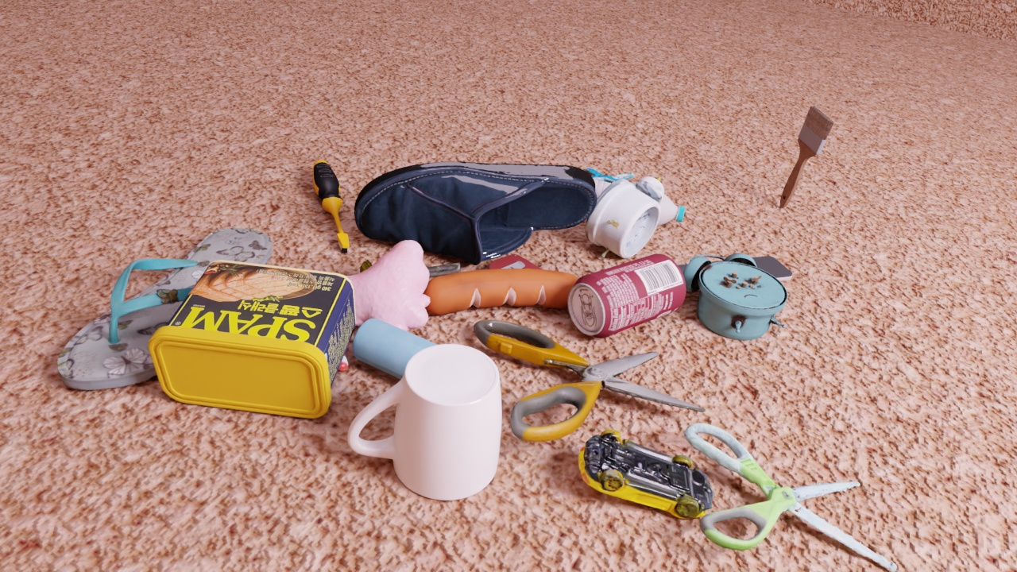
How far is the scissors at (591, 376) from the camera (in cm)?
62.6
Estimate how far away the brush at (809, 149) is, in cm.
96.1
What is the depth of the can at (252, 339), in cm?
60.1
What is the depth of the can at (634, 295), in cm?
72.3
